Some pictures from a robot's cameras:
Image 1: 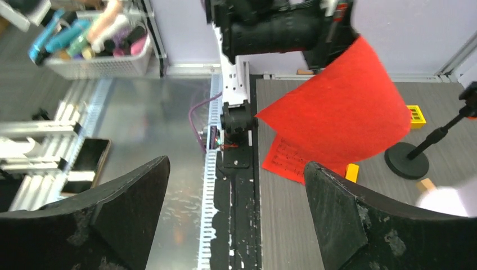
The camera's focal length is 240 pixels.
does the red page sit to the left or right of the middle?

right

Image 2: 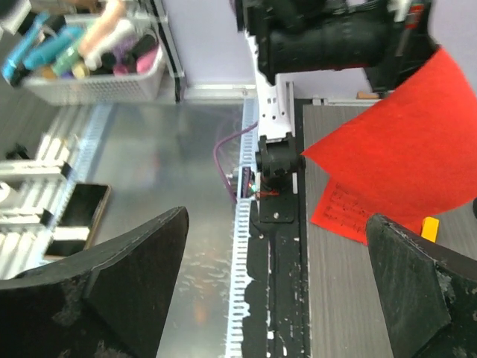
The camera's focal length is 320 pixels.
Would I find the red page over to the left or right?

right

